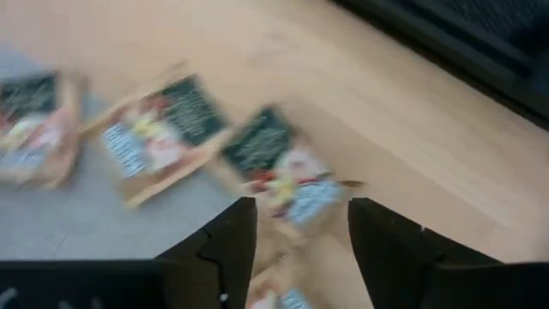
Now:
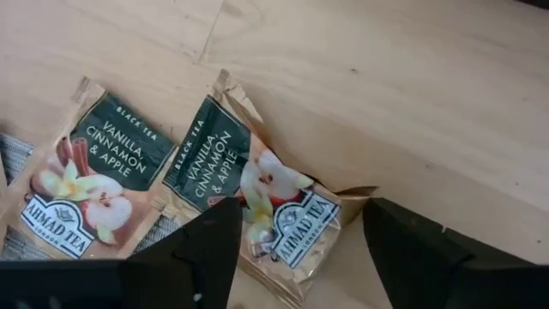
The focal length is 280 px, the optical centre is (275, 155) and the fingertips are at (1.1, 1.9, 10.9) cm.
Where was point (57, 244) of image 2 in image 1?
[118, 163]
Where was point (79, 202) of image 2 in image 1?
[144, 139]
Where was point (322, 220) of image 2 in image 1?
[327, 197]
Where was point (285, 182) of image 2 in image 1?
[309, 169]
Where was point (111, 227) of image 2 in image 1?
[163, 163]
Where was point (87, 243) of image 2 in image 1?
[141, 168]
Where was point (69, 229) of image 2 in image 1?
[130, 155]
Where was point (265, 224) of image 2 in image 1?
[287, 195]
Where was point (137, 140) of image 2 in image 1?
[203, 113]
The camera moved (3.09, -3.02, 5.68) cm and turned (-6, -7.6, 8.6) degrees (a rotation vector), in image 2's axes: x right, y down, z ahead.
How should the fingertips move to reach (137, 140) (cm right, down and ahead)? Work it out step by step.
Match in image 1: (203, 113)
Lens distortion: small
Without the rotation = (203, 113) rotated by (6, 7.6, -8.6) degrees = (233, 93)
Parallax in x = 233 - 137 = 96 px
Pixels from centre = 233 - 275 = -42 px
Depth = (focal length * move right - pixels from centre * move ahead) / parallax = (280 * 3.09 - (-42) * 5.68) / 96 = (865.2 - (-238.56)) / 96 = 1103.76 / 96 = 11.5 cm
Right of the camera = (x - centre x) * depth / focal length = (137 - 275) * 11.5 / 280 = -5.7 cm
Down from the camera = (y - centre y) * depth / focal length = (140 - 155) * 11.5 / 280 = -0.6 cm
From the fingertips = (right, down, depth) - fingertips = (-5.7, -0.6, 11.5) - (1.1, 1.9, 10.9) = (-6.8, -2.5, 0.6) cm
Is that point where the fingertips would close? no
